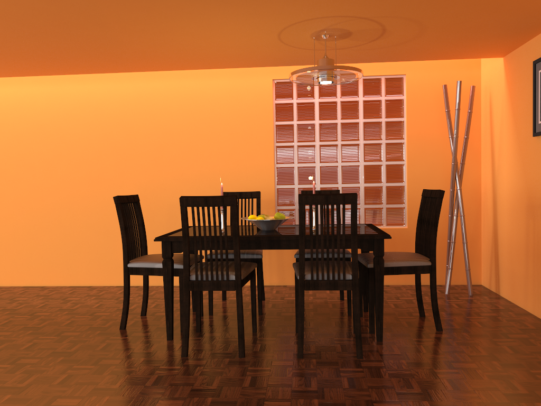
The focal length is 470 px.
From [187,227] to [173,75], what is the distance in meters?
2.06

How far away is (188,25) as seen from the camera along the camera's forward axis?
8.27 ft

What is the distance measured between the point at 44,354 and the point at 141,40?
5.97ft

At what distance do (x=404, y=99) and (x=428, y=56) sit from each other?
0.57 metres

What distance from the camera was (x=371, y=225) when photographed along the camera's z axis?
9.77 ft

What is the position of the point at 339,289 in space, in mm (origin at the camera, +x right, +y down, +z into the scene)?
(339, 424, 2284)

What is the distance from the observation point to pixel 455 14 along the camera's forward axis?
8.01 feet

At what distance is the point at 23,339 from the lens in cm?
265

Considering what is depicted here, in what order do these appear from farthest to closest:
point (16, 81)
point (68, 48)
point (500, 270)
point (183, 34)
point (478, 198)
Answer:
point (16, 81), point (478, 198), point (500, 270), point (68, 48), point (183, 34)

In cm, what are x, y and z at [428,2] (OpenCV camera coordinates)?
(77, -97, 228)

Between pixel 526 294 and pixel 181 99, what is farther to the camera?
pixel 181 99

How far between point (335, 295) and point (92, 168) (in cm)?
230

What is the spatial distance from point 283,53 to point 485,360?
2156 mm

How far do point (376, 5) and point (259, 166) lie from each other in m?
1.85

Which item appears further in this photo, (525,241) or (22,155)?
(22,155)

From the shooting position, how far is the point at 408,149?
12.5 ft

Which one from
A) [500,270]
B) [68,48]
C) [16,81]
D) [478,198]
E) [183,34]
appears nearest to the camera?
[183,34]

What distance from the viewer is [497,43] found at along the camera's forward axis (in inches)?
117

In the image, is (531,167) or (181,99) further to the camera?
(181,99)

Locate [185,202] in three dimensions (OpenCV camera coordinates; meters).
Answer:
(-0.41, 0.00, 2.27)

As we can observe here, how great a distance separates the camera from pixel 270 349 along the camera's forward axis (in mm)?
2410

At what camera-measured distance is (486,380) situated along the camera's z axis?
1984 millimetres

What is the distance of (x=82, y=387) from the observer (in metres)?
2.00
